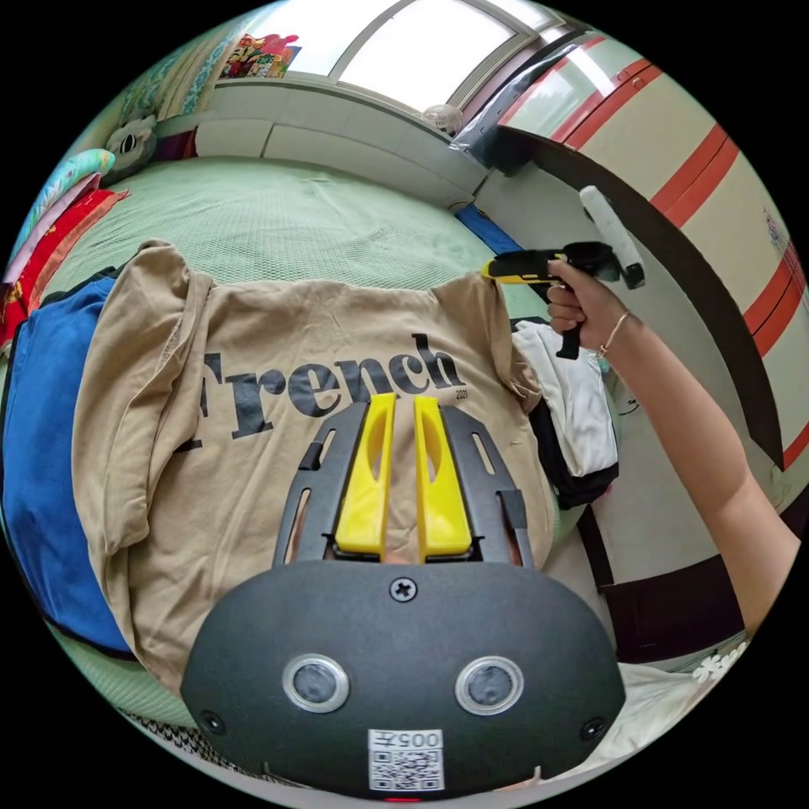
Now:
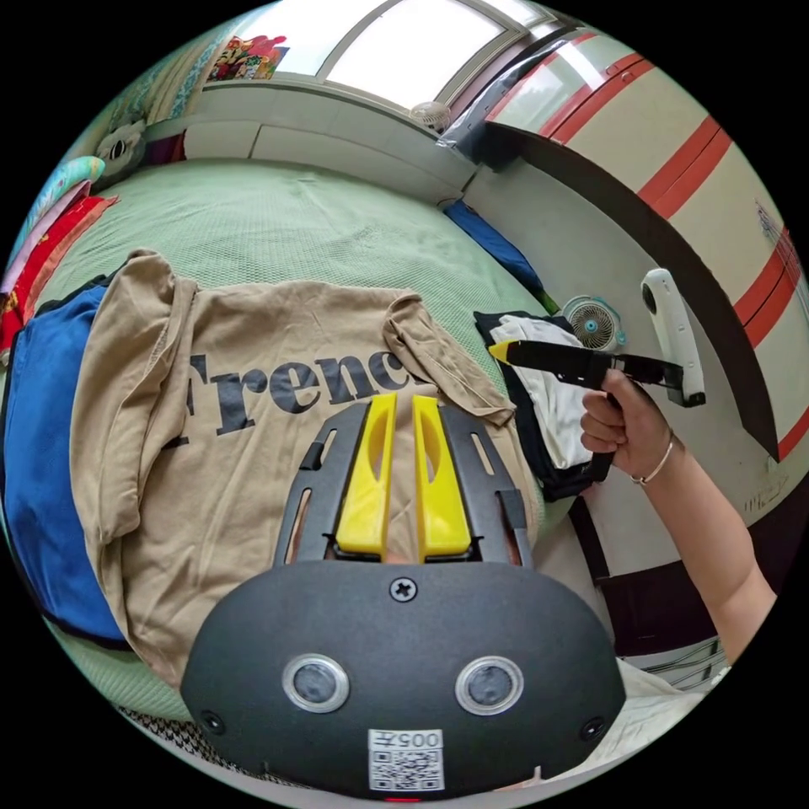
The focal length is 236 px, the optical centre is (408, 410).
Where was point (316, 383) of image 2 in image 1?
[336, 386]
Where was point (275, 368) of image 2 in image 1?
[293, 369]
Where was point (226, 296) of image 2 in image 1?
[243, 292]
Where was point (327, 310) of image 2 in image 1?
[346, 311]
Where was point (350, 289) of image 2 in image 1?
[370, 290]
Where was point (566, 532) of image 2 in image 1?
[573, 539]
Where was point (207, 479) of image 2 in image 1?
[222, 485]
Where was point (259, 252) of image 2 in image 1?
[275, 250]
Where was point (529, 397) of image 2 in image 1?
[546, 403]
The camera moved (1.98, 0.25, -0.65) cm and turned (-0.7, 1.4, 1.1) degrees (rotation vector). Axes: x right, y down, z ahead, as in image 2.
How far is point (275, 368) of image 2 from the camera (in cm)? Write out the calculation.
Match in image 1: (293, 369)
Lens distortion: too large to triangulate
Depth by eye ≈ 23.8 cm
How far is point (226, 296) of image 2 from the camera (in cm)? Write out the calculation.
Match in image 1: (243, 292)
Lens distortion: too large to triangulate
Depth by eye ≈ 20.0 cm
